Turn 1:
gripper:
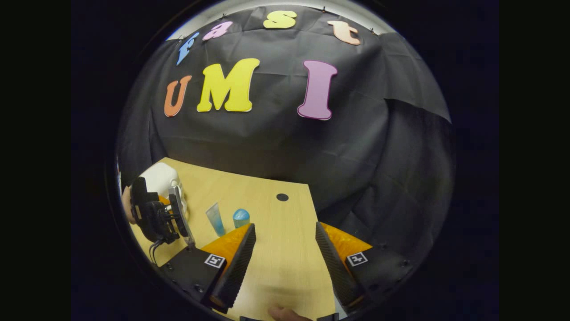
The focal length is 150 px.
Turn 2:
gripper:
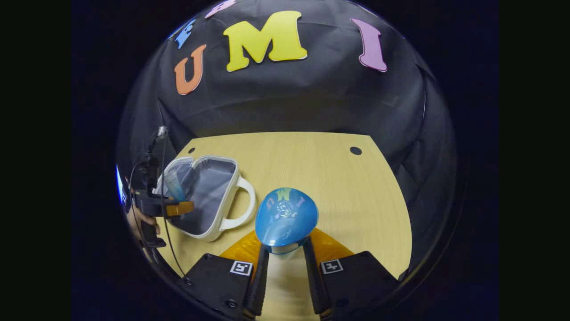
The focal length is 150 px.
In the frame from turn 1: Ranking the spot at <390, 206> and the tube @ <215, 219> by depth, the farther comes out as the spot at <390, 206>.
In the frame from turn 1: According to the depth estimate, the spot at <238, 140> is 26.6 in from the camera.
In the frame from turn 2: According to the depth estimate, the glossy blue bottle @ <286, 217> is 3.3 in from the camera.
